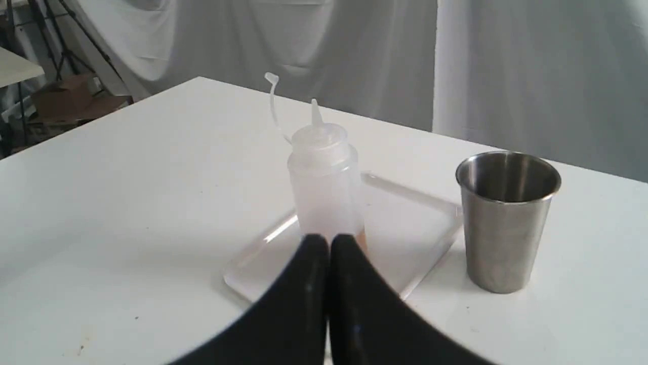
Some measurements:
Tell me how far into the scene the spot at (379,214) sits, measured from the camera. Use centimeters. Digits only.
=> 60.5
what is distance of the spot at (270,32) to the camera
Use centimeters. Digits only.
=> 153.5
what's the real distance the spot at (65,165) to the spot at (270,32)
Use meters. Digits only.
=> 0.919
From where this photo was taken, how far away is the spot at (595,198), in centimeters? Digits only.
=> 59.9
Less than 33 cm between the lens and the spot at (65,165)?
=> no
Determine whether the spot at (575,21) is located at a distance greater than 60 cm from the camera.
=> yes
